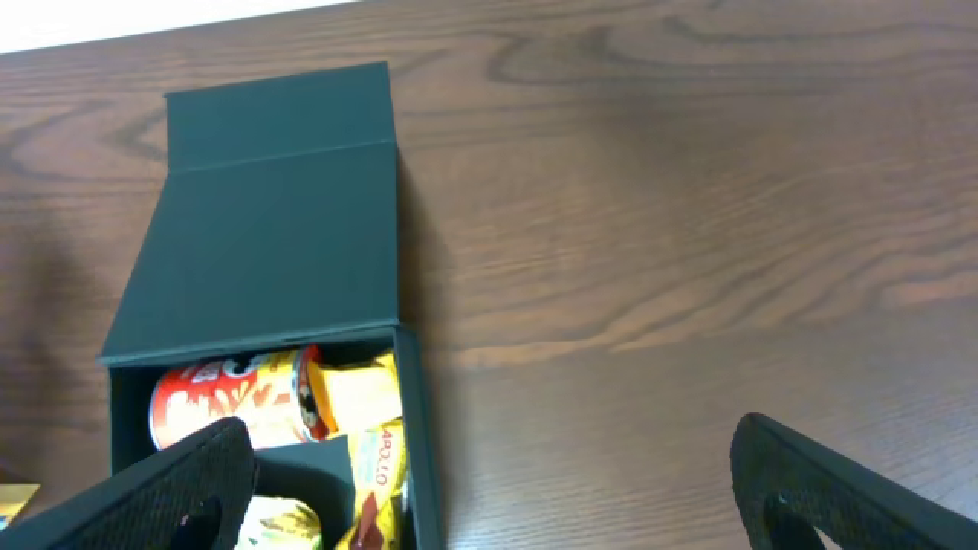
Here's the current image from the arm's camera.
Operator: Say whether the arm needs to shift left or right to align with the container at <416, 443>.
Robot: left
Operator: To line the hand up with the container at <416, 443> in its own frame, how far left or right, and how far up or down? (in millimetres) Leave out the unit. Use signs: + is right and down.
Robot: (-49, 180)
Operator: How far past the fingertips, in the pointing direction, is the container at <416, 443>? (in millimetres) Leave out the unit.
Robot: 191
